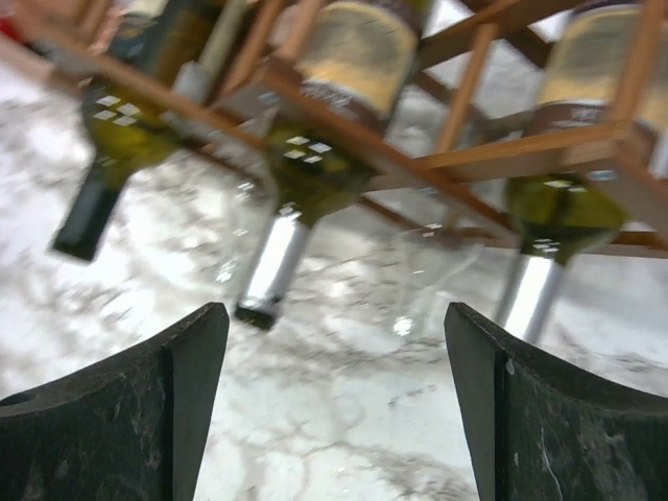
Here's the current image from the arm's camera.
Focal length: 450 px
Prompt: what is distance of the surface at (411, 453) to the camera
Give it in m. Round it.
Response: ~0.37m

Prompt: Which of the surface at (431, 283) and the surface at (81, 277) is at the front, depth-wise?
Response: the surface at (431, 283)

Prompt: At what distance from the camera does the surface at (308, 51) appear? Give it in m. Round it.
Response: ~0.27m

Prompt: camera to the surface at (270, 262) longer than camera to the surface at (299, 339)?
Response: no

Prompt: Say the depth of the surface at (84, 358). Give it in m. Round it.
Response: ~0.48m

